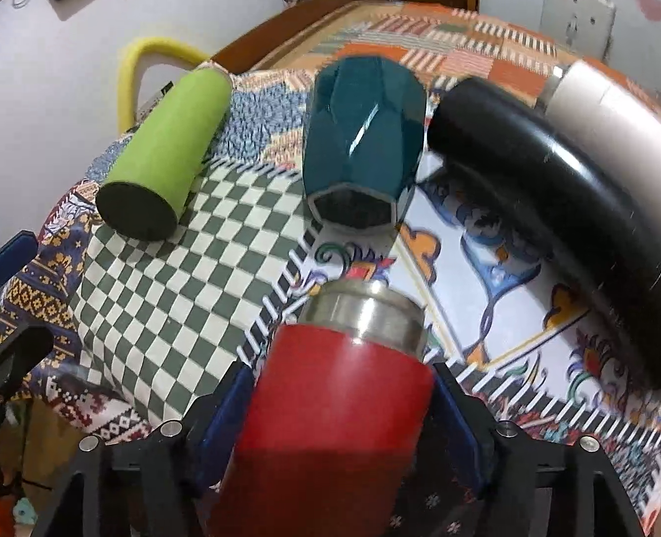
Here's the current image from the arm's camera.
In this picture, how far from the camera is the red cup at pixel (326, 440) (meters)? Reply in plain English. That's 0.074 m.
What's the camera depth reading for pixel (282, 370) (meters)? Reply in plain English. Around 0.088 m.
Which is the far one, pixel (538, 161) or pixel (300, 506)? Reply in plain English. Pixel (538, 161) is further away.
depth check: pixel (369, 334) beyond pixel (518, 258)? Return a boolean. False
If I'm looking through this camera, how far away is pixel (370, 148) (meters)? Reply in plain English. Its depth is about 0.129 m.
